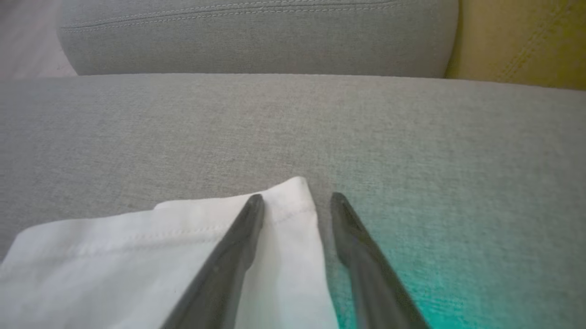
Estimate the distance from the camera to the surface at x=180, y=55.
28.5 centimeters
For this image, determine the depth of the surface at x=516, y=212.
8.2 centimeters
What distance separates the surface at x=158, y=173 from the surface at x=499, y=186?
15.6 centimeters
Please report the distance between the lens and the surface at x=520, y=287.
7.3 centimeters
